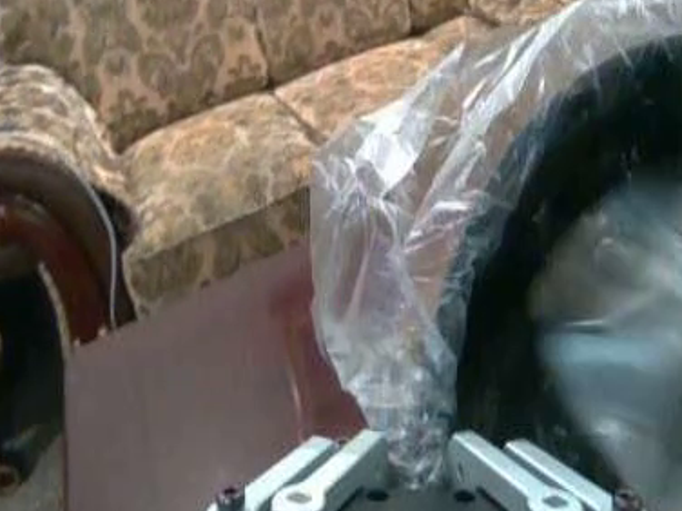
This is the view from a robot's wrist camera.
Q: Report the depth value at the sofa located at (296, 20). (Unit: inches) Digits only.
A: 76.5
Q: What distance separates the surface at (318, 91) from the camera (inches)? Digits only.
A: 70.3
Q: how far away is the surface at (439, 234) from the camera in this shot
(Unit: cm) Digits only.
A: 21.3
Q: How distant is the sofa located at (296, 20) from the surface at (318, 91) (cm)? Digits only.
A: 27.2
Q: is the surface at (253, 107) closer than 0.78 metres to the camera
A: No
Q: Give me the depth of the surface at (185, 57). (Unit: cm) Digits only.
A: 184.1
